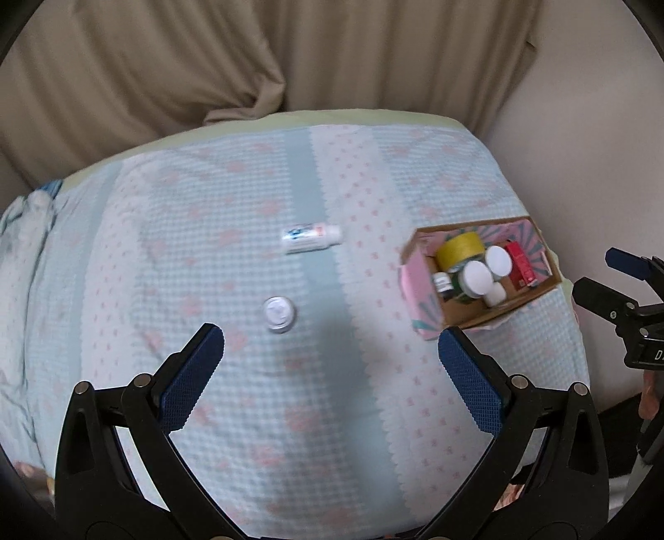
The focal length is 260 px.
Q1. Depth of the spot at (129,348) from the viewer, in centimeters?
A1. The camera is 34.8 centimeters from the spot at (129,348).

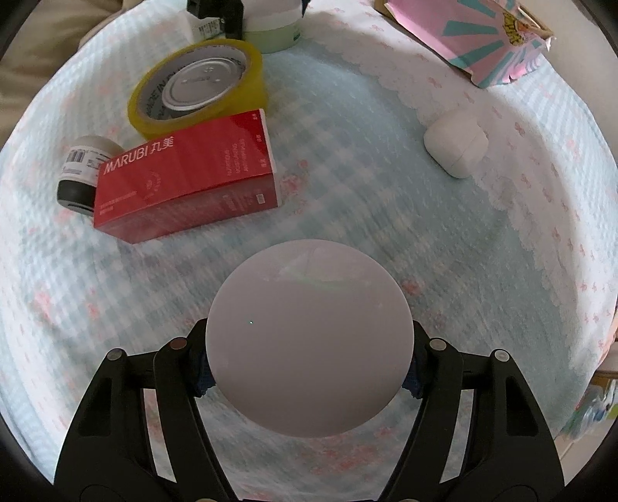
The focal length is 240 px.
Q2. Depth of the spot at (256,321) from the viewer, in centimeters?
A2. The camera is 7.4 centimeters from the spot at (256,321).

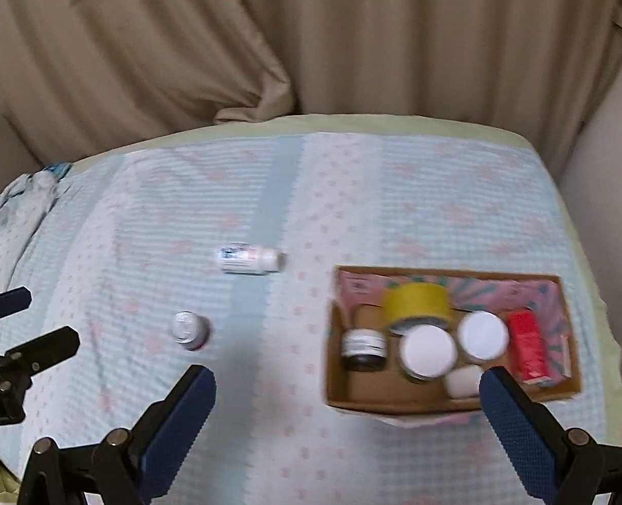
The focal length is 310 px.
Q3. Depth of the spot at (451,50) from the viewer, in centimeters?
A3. The camera is 61.9 centimeters from the spot at (451,50).

